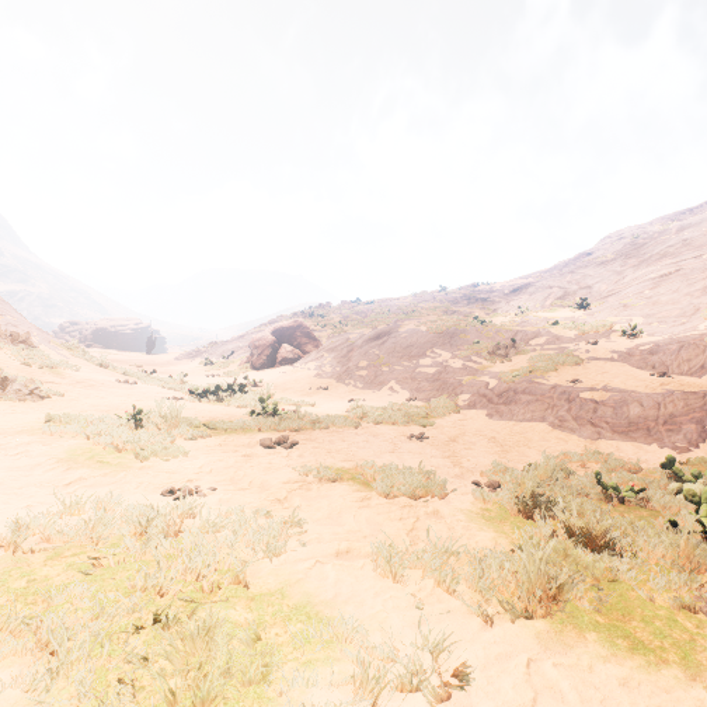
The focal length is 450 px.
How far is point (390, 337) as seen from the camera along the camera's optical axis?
69.9 feet

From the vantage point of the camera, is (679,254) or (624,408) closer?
(624,408)

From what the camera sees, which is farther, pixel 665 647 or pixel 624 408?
pixel 624 408

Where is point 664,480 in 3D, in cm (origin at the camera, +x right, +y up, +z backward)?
(458, -186, -668)

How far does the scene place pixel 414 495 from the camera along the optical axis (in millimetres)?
4842

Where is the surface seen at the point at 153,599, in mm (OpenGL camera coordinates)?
(-1067, -1311, -2456)

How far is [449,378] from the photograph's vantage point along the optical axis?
1534cm

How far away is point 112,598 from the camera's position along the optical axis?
2.42m

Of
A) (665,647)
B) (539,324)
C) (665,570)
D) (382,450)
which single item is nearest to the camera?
(665,647)

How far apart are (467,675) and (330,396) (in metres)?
13.9

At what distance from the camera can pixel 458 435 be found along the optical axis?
9.85m

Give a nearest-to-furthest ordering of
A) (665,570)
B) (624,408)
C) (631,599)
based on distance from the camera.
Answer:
(631,599), (665,570), (624,408)

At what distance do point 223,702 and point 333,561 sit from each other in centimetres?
146

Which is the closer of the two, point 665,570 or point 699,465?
point 665,570

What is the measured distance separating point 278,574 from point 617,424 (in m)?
9.11

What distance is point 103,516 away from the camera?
11.1ft

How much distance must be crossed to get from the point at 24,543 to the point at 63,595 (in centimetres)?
93

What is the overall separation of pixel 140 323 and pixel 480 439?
230ft

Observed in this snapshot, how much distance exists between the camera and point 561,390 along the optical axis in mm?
11297

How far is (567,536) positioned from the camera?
3.90m

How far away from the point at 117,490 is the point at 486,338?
16.5 metres

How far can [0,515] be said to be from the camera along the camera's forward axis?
3.37 meters

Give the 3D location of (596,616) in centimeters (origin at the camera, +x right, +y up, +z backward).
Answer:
(148, -159, -279)
